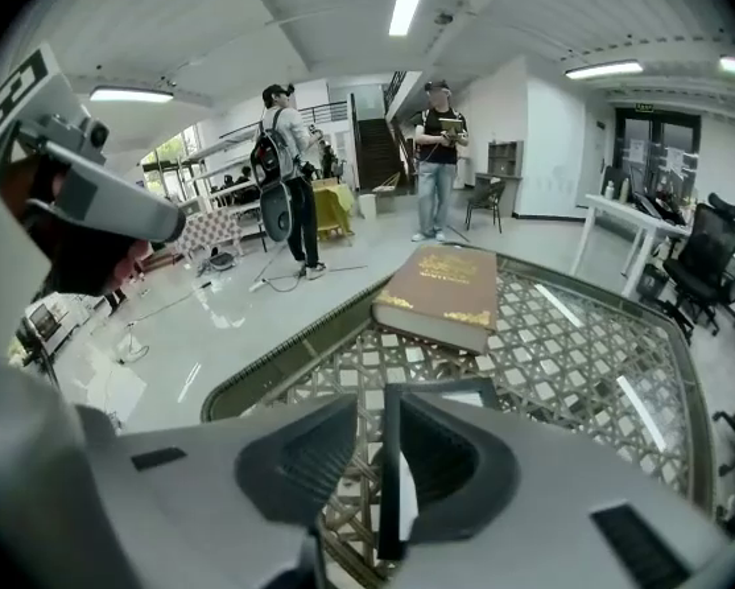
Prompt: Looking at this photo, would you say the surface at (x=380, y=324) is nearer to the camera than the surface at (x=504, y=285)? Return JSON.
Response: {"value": true}

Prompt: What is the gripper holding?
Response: It appears to be holding a dark, rectangular frame-like object between its black fingers.

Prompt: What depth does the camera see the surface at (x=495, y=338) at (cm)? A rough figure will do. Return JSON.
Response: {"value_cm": 25}

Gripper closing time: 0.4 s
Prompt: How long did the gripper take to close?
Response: 0.4 seconds

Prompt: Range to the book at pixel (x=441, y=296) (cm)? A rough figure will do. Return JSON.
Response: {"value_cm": 25}

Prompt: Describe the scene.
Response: A gripper with black fingers reaches over a glass-topped table with a woven pattern, where a thick brown book with gold decoration lies. Two people wearing caps stand behind it in a bright room with a shiny floor. A staircase, a white table and office chairs are also in view.

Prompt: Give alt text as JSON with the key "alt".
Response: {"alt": "Wrist camera view of a gripper over a glass-topped woven table with a brown book, and two people standing in a bright room"}

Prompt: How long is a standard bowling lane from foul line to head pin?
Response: It is 60 feet long, or about 18.3 metres.

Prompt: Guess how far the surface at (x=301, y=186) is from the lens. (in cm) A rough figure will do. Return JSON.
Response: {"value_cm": 141}

